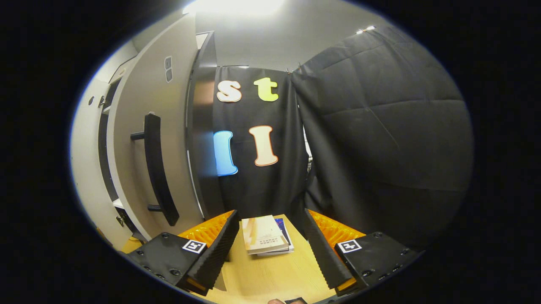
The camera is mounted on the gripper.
<question>From this vantage point, how far off is the black booth cloth @ (380, 139) in millimetres?</question>
<answer>432</answer>
<question>depth from camera for pixel (363, 207)
Use millimetres.</question>
<answer>524</answer>
<question>Is it pixel (345, 83) or pixel (241, 213) that's closer to the camera?</question>
<answer>pixel (345, 83)</answer>
<question>In this picture, how far from the camera is pixel (339, 156) in millimetres?</question>
<answer>692</answer>
